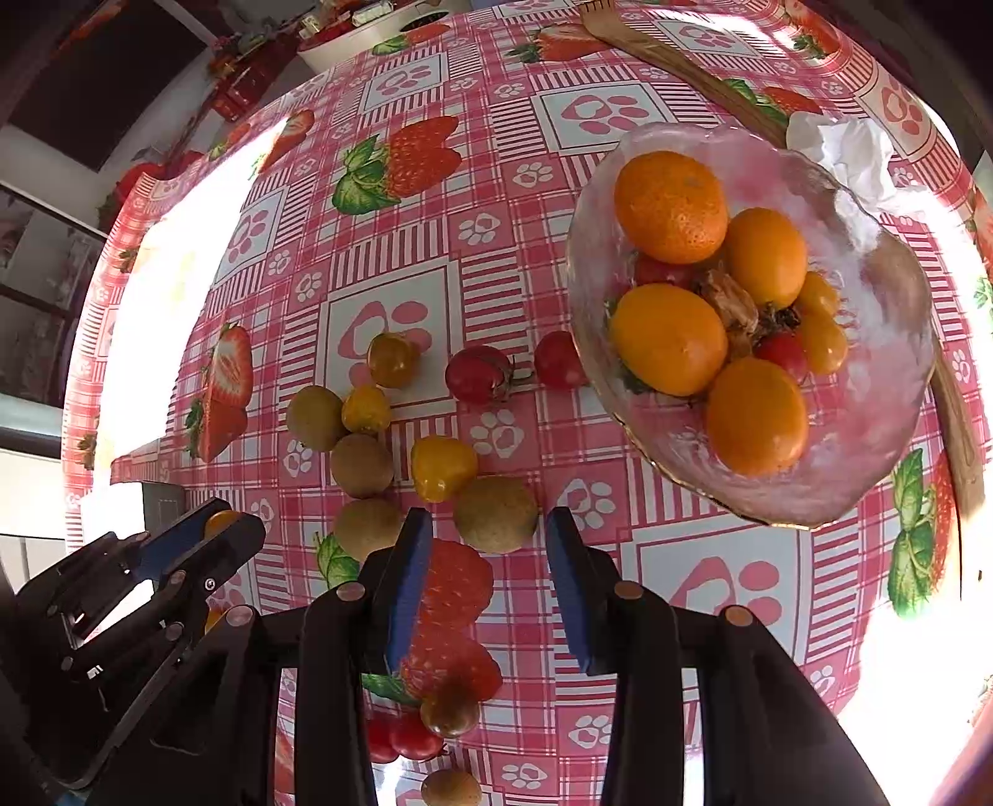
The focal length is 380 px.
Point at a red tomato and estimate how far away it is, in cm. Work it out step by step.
Position in the image: (557, 359)
Edge pixels: (546, 335), (566, 388)
Span in pixels = √((566 - 546)² + (388 - 335)²) = 57 px
True span ≈ 1.9 cm
Distance from the camera = focal length · true span / span in pixels = 380 · 1.9 / 57 = 12.7 cm
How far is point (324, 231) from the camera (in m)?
0.188
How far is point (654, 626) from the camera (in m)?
0.062
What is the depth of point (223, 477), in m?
0.180
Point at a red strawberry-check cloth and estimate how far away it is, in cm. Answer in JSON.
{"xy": [411, 199], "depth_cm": 17.2}
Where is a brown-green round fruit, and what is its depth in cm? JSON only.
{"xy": [360, 463], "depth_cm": 13.3}
